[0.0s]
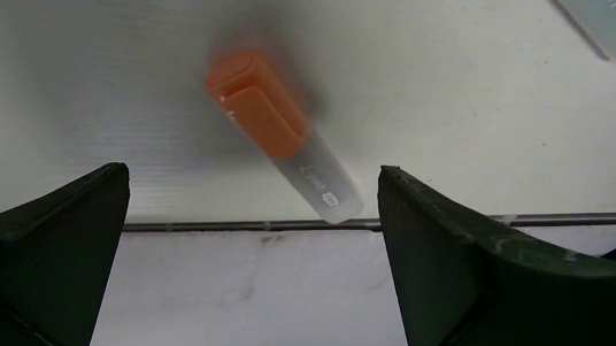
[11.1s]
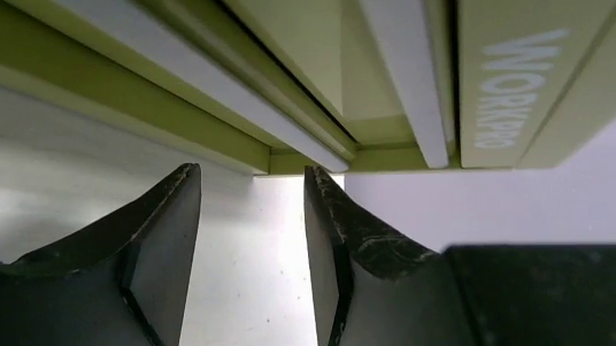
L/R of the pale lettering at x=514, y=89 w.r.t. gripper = right
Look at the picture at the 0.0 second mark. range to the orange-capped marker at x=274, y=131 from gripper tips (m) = 0.023
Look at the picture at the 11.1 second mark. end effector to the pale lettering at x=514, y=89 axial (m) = 0.017
